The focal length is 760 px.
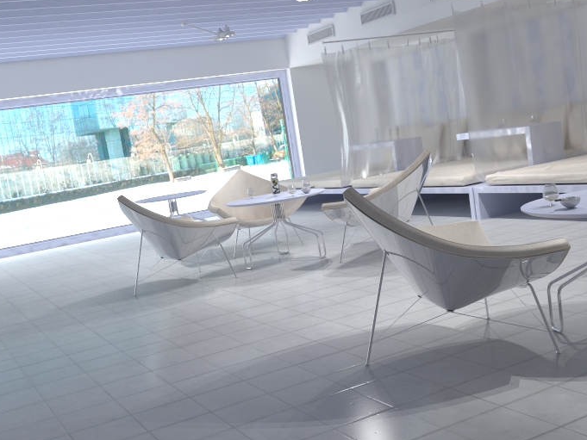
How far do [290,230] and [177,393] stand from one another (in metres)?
5.10

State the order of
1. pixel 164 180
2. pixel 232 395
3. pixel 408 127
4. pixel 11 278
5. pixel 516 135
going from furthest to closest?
pixel 164 180, pixel 408 127, pixel 11 278, pixel 516 135, pixel 232 395

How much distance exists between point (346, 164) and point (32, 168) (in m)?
5.35

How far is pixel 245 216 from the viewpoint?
23.9 ft

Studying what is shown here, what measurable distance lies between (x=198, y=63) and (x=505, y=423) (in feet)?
30.3

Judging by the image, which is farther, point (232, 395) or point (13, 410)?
point (13, 410)

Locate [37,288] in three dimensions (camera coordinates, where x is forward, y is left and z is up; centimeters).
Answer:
(680, 229, -62)

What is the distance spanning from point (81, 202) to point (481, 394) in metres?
10.2

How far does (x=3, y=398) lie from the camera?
11.6 ft

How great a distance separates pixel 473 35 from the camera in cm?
685

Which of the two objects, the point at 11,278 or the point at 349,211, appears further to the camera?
the point at 11,278

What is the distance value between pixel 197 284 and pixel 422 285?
297 cm

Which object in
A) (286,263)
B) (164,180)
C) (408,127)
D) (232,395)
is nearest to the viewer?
(232,395)

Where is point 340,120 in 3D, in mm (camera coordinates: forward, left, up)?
(8862, -546, 1150)

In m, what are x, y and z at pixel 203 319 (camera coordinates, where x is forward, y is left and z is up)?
(4.55, 0.54, -0.60)

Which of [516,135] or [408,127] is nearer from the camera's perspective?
[516,135]

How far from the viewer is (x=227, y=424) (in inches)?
109

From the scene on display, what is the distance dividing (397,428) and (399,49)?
7.28 metres

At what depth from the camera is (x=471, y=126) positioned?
691 cm

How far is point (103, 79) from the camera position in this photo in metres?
10.3

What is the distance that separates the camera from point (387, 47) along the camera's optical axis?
358 inches

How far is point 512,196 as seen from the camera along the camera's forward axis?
7.06m

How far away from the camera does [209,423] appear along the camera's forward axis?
282 centimetres
